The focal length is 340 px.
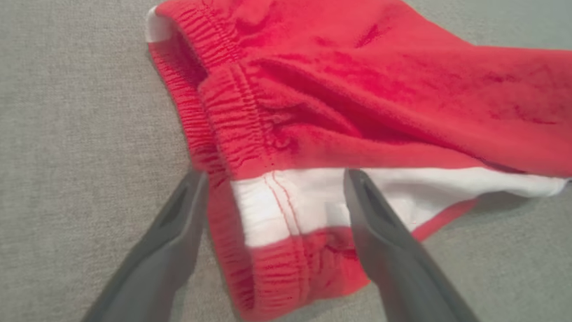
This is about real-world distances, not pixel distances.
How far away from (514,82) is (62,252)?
0.735 ft

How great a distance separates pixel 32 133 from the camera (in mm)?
139

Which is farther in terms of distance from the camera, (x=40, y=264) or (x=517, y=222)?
(x=517, y=222)

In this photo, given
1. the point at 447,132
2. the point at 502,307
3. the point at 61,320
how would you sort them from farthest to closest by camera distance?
the point at 502,307 → the point at 447,132 → the point at 61,320

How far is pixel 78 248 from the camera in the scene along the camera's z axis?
125 millimetres

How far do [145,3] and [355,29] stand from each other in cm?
12.6

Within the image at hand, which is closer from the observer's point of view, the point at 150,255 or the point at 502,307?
the point at 150,255

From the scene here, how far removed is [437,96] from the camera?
0.549 feet

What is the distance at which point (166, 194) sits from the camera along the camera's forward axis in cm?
14.6

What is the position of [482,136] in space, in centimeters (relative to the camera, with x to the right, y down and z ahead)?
(9.4, -1.2, 16.4)

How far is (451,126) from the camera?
0.510 ft

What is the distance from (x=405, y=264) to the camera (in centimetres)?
7.2

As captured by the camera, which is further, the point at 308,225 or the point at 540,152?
the point at 540,152

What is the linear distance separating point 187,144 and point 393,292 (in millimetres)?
117

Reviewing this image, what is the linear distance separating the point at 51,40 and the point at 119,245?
0.369 ft

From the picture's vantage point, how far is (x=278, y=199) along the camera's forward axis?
11.7 centimetres

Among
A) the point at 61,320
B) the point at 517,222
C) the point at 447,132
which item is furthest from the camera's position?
the point at 517,222

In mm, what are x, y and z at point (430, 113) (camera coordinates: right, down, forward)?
(67, -23, 161)

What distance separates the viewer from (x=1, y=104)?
140 mm

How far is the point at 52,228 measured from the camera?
0.409 ft

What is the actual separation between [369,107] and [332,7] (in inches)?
3.62

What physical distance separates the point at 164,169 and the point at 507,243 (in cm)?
19.9

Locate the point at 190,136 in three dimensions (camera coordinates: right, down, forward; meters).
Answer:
(-0.044, -0.011, 0.157)
